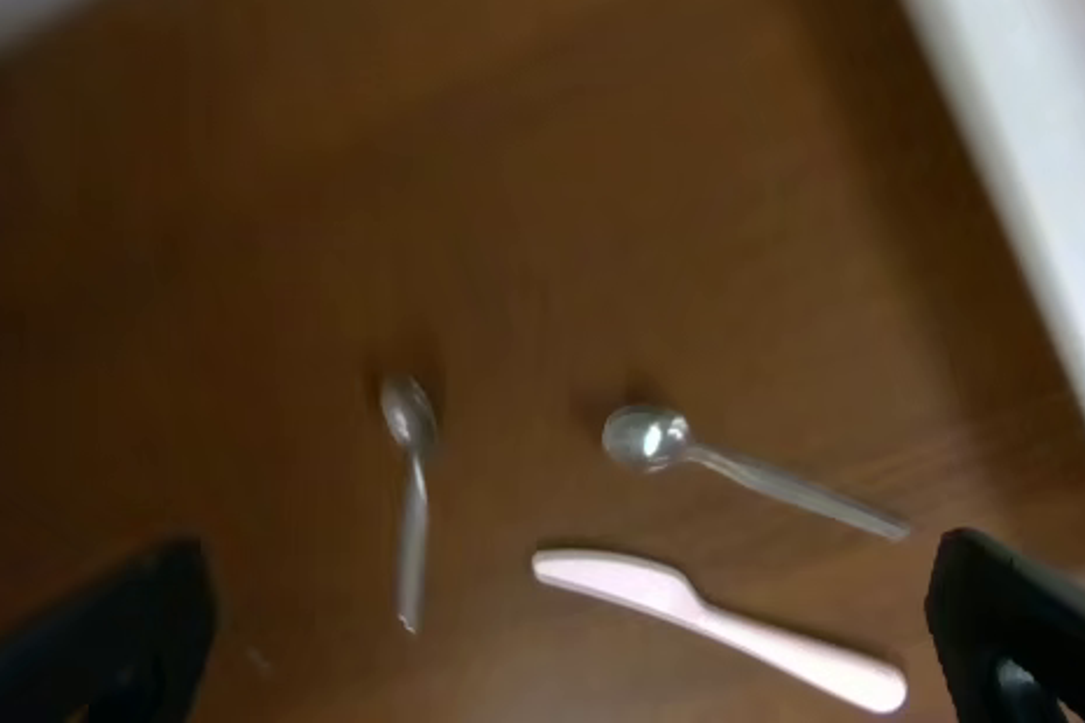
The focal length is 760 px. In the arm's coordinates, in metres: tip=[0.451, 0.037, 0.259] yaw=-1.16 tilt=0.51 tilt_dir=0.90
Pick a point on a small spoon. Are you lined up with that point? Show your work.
Small spoon: at (404, 399)
Going straight down, the gripper lands at: (719, 376)
Offset right in the picture ≈ -0.154 m
Offset up in the picture ≈ -0.017 m
Picture right, in the arm's axes = (cos(yaw), sin(yaw)) = (cos(-1.16), sin(-1.16)) = (0.399, -0.917)
Picture up, in the arm's axes = (-sin(yaw), cos(yaw)) = (0.917, 0.399)
Move = offset right × picture right + offset up × picture up = -0.154 × (0.399, -0.917) + (-0.017) × (0.917, 0.399) = (-0.077, 0.134) m
New position = tip + move = (0.451, 0.037) + (-0.077, 0.134) = (0.374, 0.171) m
Distance to move = √((-0.077)² + 0.134²) = 0.155 m
Lined up (within 0.02 m)? 0.155 ≥ 0.02, so no
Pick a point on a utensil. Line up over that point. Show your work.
Utensil: at (617, 579)
Going straight down, the gripper lands at: (719, 376)
Offset right in the picture ≈ -0.047 m
Offset up in the picture ≈ -0.100 m
Picture right, in the arm's axes = (cos(yaw), sin(yaw)) = (cos(-1.16), sin(-1.16)) = (0.399, -0.917)
Picture up, in the arm's axes = (-sin(yaw), cos(yaw)) = (0.917, 0.399)
Move = offset right × picture right + offset up × picture up = -0.047 × (0.399, -0.917) + (-0.100) × (0.917, 0.399) = (-0.110, 0.003) m
New position = tip + move = (0.451, 0.037) + (-0.110, 0.003) = (0.341, 0.040) m
Distance to move = √((-0.110)² + 0.003²) = 0.110 m
Lined up before moving (within 0.02 m)? 0.110 ≥ 0.02, so no
